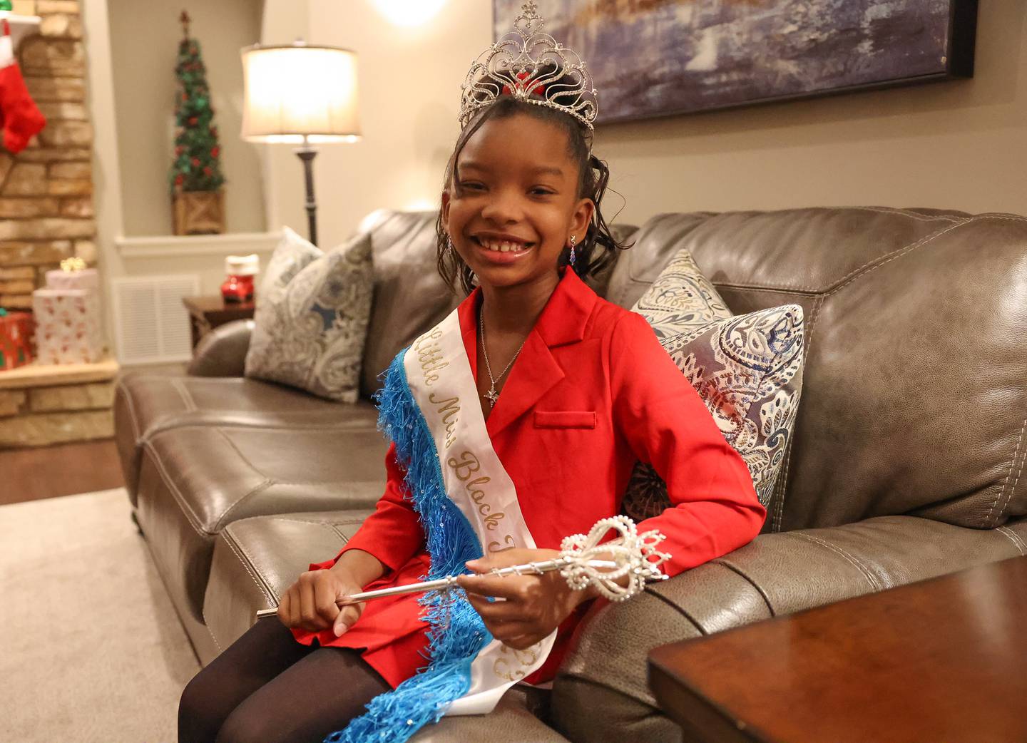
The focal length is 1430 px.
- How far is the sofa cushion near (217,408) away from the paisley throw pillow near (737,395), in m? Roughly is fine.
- 1.3 m
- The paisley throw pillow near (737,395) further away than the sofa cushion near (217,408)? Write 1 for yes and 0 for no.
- 0
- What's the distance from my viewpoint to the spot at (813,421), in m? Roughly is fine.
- 1.9 m
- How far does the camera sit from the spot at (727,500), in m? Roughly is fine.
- 1.7 m
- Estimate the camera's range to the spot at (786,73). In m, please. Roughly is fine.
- 2.4 m
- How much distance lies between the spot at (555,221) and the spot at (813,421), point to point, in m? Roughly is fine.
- 0.5 m
